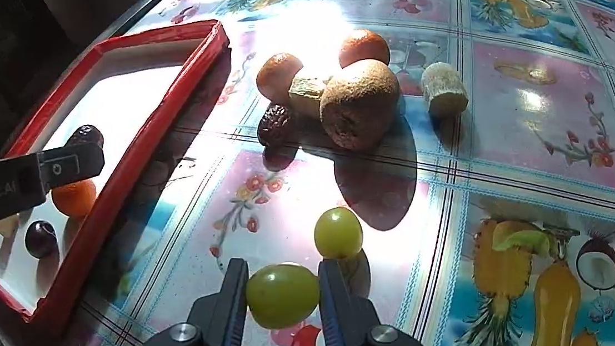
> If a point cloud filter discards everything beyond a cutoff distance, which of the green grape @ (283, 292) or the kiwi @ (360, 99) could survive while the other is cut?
the green grape
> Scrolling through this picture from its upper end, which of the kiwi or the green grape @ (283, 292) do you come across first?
the kiwi
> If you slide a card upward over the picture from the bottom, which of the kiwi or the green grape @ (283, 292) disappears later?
the kiwi
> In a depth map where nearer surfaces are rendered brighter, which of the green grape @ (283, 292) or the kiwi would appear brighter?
the green grape
